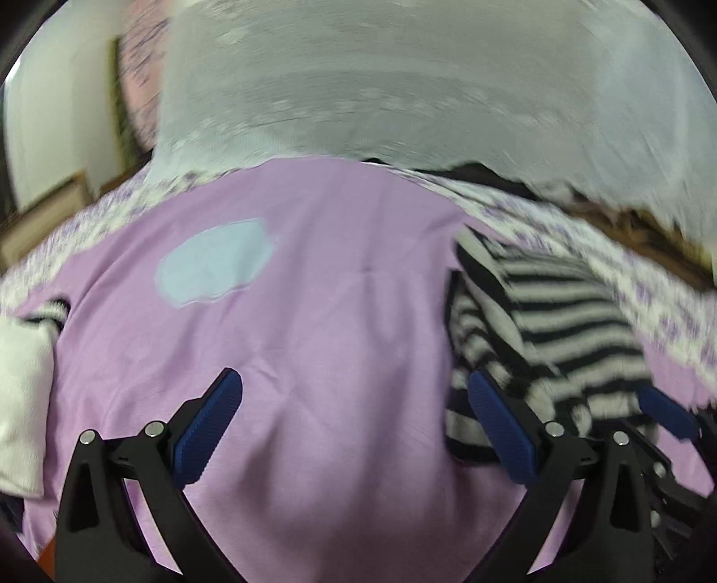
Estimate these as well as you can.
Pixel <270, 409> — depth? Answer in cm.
16.5 centimeters
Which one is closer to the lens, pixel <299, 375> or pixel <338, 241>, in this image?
pixel <299, 375>
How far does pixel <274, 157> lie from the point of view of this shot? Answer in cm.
59.8 centimeters
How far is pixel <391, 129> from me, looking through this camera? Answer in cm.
53.5 centimeters
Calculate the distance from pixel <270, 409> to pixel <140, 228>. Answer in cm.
38.9 centimeters
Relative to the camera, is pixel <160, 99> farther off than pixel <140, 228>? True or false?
true
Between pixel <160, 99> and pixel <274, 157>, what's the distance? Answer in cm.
49.4 centimeters
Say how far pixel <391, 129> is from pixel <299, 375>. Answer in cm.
56.3 centimeters
